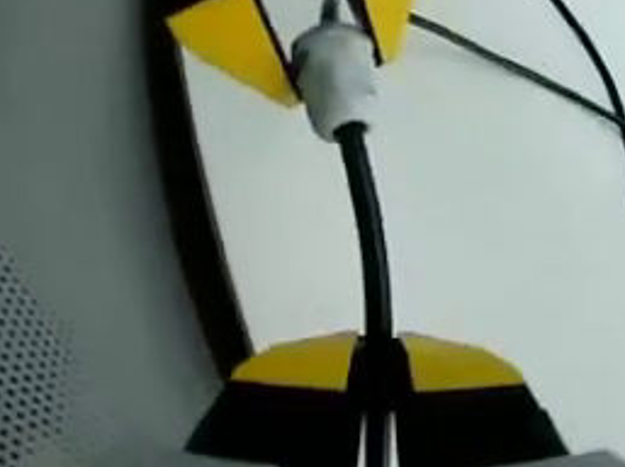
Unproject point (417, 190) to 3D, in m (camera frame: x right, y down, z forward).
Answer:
(0.055, -0.022, 0.267)

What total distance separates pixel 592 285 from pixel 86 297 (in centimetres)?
27.6

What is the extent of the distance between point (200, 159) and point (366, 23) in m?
0.140

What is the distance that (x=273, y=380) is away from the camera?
89 millimetres

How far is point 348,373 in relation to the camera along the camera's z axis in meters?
0.094

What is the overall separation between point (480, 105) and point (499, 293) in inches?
4.50

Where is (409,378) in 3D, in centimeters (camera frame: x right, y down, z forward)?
(1.8, 2.8, 9.5)

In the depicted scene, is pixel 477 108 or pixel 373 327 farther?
pixel 477 108

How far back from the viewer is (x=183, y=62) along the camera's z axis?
0.248m

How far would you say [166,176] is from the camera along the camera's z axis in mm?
240

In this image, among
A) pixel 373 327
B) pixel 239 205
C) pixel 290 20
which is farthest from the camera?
pixel 290 20

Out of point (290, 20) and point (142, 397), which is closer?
point (142, 397)

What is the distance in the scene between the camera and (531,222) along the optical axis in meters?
0.280

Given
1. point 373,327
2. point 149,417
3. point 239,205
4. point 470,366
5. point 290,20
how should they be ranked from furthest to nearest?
point 290,20, point 239,205, point 149,417, point 373,327, point 470,366

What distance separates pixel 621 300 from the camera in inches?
11.20

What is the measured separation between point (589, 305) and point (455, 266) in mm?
96

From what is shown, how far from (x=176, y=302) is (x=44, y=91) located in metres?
0.122

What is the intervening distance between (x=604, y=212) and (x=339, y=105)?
0.854 feet

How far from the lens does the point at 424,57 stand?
290 millimetres

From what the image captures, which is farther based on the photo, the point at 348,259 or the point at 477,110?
the point at 477,110

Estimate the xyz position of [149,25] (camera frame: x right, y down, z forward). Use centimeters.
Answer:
(-9.2, -10.7, 25.3)

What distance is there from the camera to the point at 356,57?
0.117m

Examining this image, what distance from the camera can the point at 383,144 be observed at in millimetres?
268
